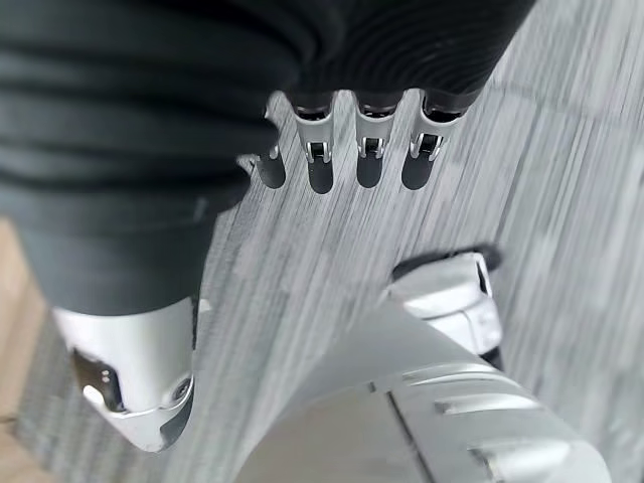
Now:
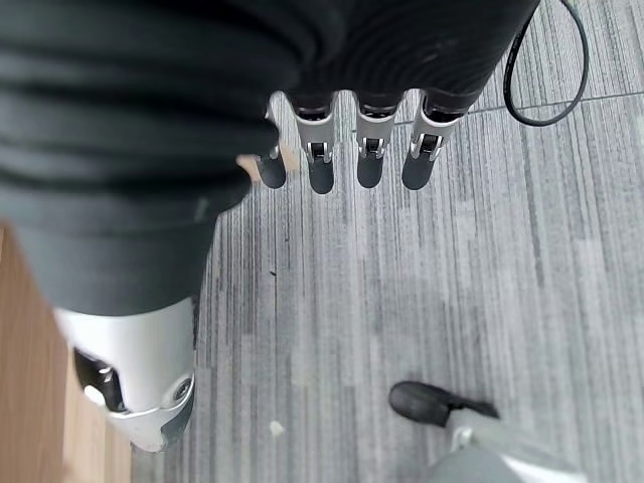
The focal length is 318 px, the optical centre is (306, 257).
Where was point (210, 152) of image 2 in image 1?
on the gripper
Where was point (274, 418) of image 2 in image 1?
hidden
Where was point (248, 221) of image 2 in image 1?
hidden
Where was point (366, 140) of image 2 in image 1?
on the gripper
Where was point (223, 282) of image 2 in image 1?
hidden
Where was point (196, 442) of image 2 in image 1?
hidden
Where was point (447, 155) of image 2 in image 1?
hidden
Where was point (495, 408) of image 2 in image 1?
hidden
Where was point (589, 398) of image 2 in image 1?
hidden
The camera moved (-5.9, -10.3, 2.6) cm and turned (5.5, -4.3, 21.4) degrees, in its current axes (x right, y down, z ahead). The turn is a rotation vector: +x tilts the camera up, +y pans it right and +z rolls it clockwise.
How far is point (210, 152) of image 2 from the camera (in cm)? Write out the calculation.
In image 1: it moves with the camera, so can't triangulate
Estimated depth ≈ 5.5 cm
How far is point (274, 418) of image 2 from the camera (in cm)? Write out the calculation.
In image 1: hidden, so can't triangulate
Estimated depth ≈ 62.8 cm
